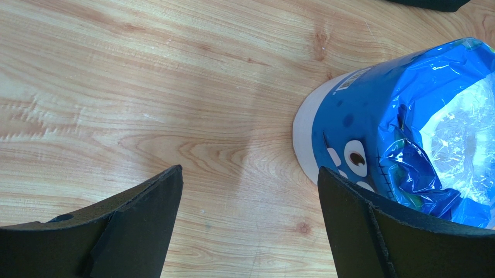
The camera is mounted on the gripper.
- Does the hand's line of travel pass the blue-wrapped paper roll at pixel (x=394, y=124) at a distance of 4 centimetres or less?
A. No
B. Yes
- A. No
